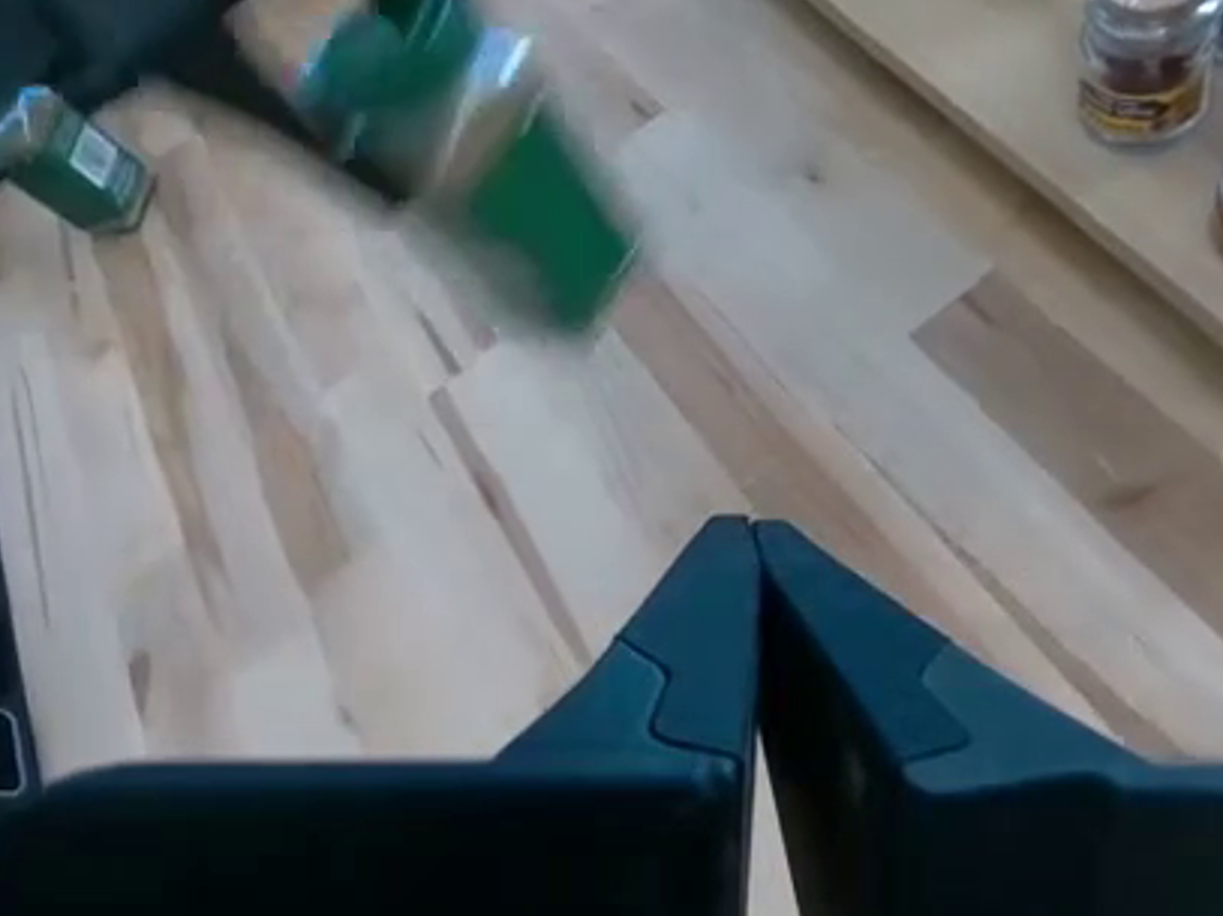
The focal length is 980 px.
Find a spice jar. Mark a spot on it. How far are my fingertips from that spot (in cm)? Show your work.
Where the fingertips would meet: at (755, 556), depth ~ 10.9 cm
Spice jar: at (1155, 7), depth ~ 28.5 cm
Forward = object depth - fingertip depth = 28.5 - 10.9 = 17.6 cm
Right of the fingertips ~ 13.5 cm
Down from the fingertips ~ -13.2 cm
Distance = sqrt(forward**2 + right**2 + down**2) = sqrt(17.6**2 + 13.5**2 + (-13.2)**2) = 25.8 cm
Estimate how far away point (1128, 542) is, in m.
0.32
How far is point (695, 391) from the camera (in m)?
0.40
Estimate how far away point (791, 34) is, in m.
0.47
